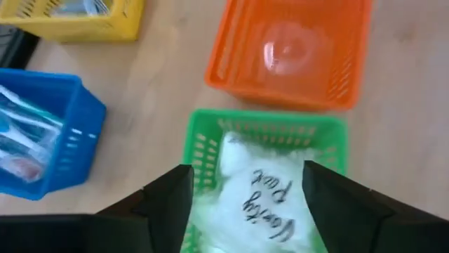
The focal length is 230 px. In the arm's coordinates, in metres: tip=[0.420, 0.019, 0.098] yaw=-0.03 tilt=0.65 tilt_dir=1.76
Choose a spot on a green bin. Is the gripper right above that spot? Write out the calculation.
Green bin: at (266, 120)
Spot straight below the gripper: (254, 177)
Offset right in the image ≈ 0.011 m
Offset up in the image ≈ 0.039 m
Image right, in the arm's axes = (cos(yaw), sin(yaw)) = (cos(-0.03), sin(-0.03)) = (1.000, -0.030)
Image up, in the arm's axes = (-sin(yaw), cos(yaw)) = (0.030, 1.000)
Move = offset right × image right + offset up × image up = 0.011 × (1.000, -0.030) + 0.039 × (0.030, 1.000) = (0.012, 0.039) m
Goal = tip + move = (0.420, 0.019) + (0.012, 0.039) = (0.432, 0.058) m
Distance to move = √(0.012² + 0.039²) = 0.041 m
Lined up (within 0.02 m)? 0.041 ≥ 0.02, so no
